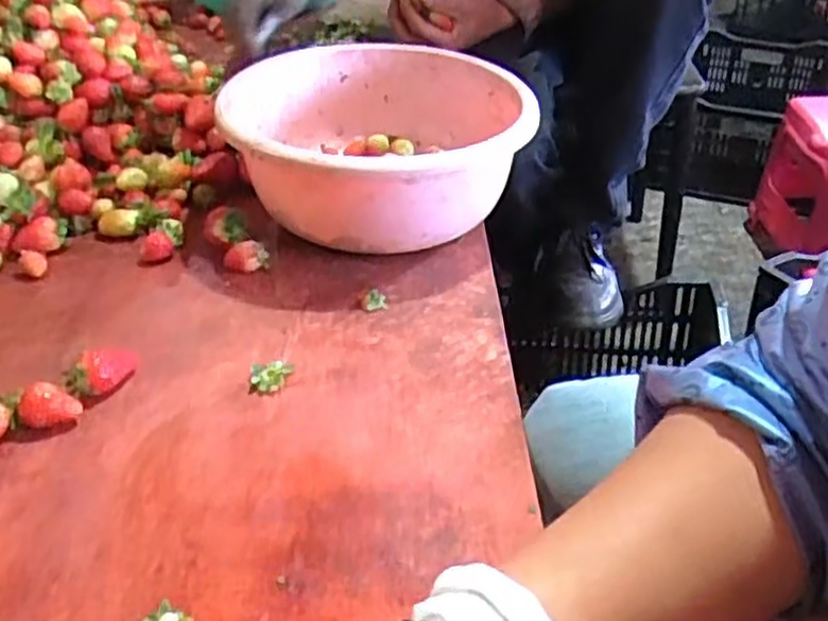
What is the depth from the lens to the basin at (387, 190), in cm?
70.8
